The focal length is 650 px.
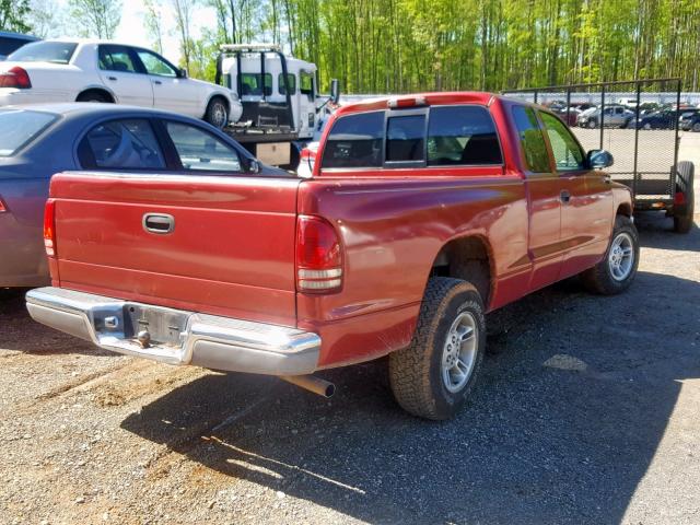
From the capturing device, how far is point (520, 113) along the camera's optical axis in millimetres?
4770

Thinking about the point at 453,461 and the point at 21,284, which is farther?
the point at 21,284

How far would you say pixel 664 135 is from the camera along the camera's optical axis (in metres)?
9.38

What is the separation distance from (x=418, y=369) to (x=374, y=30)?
5573cm

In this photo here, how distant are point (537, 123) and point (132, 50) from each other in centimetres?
814

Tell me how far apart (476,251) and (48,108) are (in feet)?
12.2

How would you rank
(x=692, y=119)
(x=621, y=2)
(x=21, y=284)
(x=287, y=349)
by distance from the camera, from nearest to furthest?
(x=287, y=349), (x=21, y=284), (x=692, y=119), (x=621, y=2)

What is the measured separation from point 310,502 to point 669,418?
2194 millimetres

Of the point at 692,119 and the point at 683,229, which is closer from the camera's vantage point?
the point at 683,229

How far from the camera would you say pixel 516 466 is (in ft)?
10.4

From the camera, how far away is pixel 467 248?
13.4 ft

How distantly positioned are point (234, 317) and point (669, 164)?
8.40m

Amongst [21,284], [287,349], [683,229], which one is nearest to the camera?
[287,349]

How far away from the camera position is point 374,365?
4.51m

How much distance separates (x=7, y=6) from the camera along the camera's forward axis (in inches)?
1464

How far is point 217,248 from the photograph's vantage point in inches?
118

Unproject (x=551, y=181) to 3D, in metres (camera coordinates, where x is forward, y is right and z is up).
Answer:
(4.77, 1.48, 0.60)

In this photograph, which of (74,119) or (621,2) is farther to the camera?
(621,2)

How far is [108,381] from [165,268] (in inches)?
54.5

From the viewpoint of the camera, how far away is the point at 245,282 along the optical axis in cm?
293

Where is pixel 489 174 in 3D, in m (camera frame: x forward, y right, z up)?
(4.61, 0.99, 0.62)

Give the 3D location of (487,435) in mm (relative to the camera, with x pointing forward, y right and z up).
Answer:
(3502, 737, -931)

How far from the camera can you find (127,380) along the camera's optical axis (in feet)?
13.8
